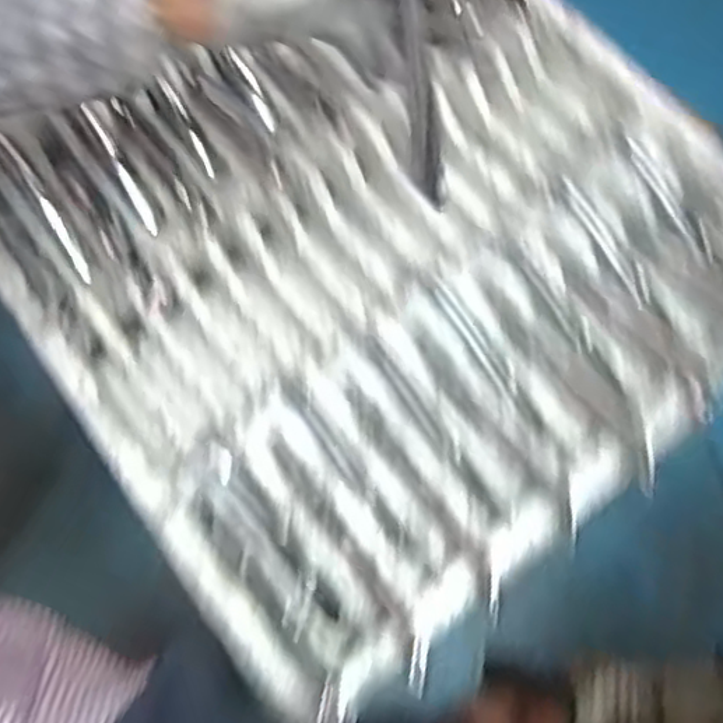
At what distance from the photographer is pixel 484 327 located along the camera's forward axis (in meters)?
0.712

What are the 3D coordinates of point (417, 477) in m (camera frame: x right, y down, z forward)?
(0.042, 0.085, 0.697)

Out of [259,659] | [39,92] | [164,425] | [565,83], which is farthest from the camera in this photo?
[565,83]

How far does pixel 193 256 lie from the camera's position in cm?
77.3

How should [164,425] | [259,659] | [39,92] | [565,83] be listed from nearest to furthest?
[39,92]
[259,659]
[164,425]
[565,83]

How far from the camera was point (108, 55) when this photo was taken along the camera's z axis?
444 millimetres

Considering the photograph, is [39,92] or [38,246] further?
[38,246]

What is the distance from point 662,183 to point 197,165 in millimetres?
395

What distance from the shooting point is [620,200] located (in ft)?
2.477

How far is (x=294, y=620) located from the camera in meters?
0.663

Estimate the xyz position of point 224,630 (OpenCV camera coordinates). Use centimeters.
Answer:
(-9.5, 18.2, 64.1)

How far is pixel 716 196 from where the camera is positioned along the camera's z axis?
774mm

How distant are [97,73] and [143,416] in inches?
12.86

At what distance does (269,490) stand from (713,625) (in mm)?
790

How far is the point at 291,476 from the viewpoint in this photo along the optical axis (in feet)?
2.243

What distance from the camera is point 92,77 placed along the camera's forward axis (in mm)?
456

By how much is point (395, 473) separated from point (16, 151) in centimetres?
40.5

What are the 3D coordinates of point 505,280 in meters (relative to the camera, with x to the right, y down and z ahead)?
(0.116, -0.067, 0.726)

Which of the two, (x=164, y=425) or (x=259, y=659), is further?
(x=164, y=425)

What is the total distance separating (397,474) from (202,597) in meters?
0.169

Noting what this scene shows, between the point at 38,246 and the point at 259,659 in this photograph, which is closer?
the point at 259,659

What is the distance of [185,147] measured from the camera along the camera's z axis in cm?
75.0

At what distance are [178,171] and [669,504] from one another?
0.857 meters
